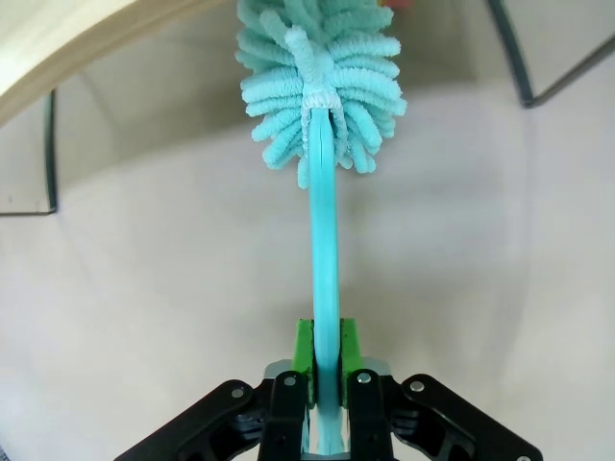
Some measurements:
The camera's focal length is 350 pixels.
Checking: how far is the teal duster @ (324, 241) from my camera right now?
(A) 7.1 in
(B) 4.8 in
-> (B) 4.8 in
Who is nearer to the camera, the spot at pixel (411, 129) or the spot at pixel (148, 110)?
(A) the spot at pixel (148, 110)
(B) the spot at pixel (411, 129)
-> (B) the spot at pixel (411, 129)
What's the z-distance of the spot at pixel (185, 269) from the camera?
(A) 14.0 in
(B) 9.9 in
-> (B) 9.9 in
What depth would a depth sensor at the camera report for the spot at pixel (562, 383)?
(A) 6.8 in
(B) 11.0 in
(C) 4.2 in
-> (A) 6.8 in
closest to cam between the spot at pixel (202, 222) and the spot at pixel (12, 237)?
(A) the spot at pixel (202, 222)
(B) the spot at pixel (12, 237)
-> (A) the spot at pixel (202, 222)
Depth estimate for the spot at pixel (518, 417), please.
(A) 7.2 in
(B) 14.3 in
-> (A) 7.2 in
